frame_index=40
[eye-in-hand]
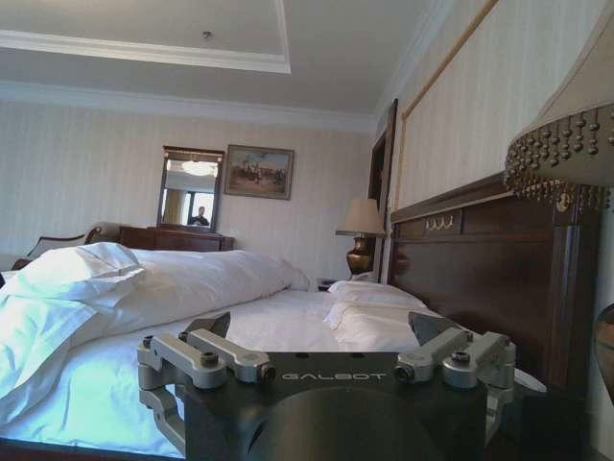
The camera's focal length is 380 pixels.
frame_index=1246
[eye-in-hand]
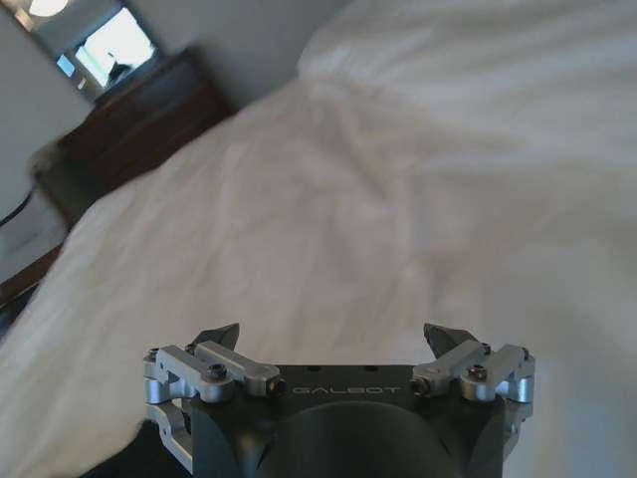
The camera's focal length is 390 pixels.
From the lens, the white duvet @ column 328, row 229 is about fifty-two centimetres away.
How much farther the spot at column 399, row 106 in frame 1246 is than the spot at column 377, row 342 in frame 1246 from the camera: thirty-four centimetres.
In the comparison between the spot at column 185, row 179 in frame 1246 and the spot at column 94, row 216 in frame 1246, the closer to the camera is the spot at column 185, row 179 in frame 1246.
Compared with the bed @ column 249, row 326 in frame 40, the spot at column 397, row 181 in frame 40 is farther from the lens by one hundred fifty-three centimetres.
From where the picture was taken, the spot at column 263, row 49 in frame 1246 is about three hundred five centimetres away.
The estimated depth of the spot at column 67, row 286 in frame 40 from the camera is ninety-one centimetres.
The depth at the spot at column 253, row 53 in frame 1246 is three hundred six centimetres.
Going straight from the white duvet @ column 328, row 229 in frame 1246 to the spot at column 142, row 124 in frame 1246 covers two hundred sixty-four centimetres.
